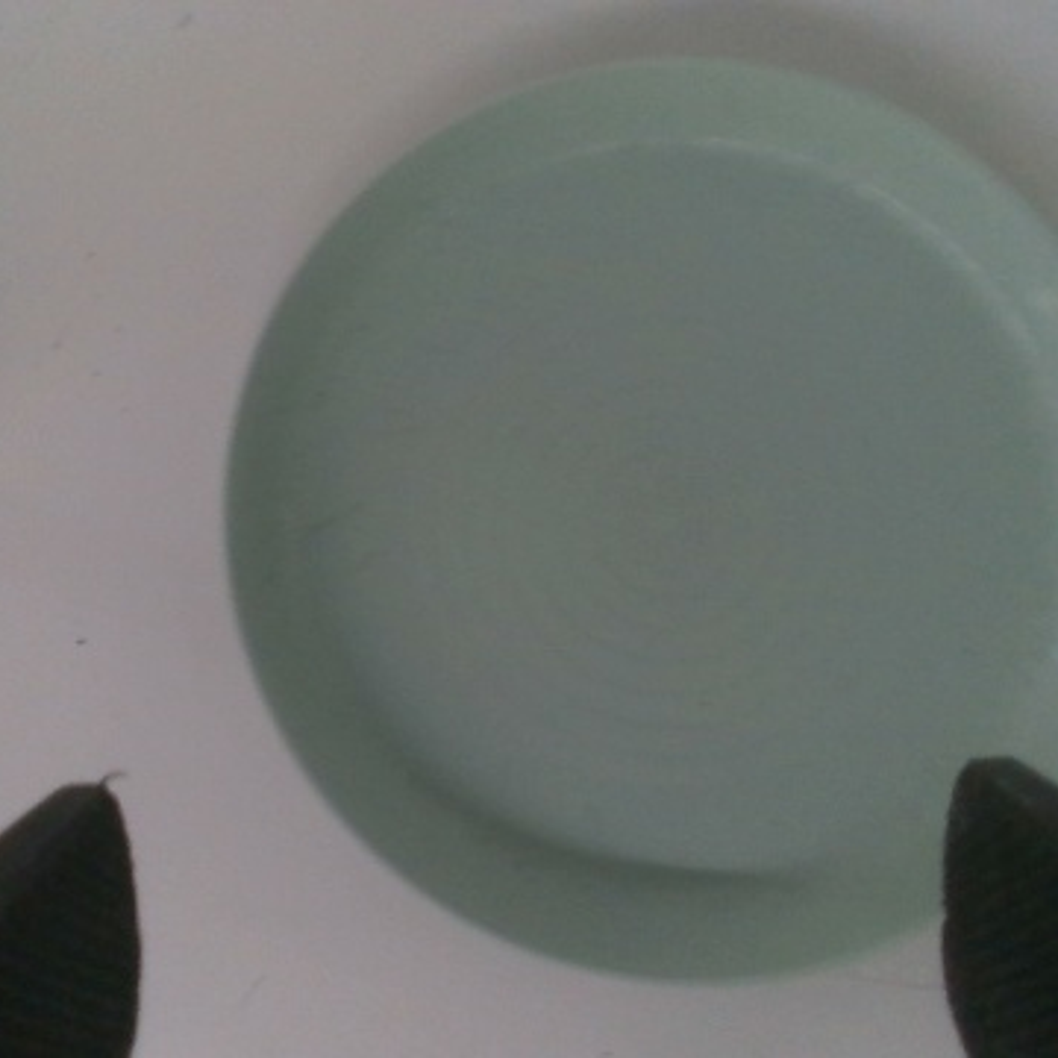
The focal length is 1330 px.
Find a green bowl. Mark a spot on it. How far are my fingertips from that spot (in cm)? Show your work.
Where the fingertips would meet: pixel (539, 876), depth ~ 11.9 cm
Green bowl: pixel (695, 474), depth ~ 28.2 cm
Forward = object depth - fingertip depth = 28.2 - 11.9 = 16.3 cm
Right of the fingertips ~ 3.8 cm
Down from the fingertips ~ -4.3 cm
Straight-line distance = sqrt(forward**2 + right**2 + down**2) = sqrt(16.3**2 + 3.8**2 + (-4.3)**2) = 17.3 cm
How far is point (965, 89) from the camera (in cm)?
28.0
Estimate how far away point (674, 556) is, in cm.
28.1
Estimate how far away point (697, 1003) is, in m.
0.283
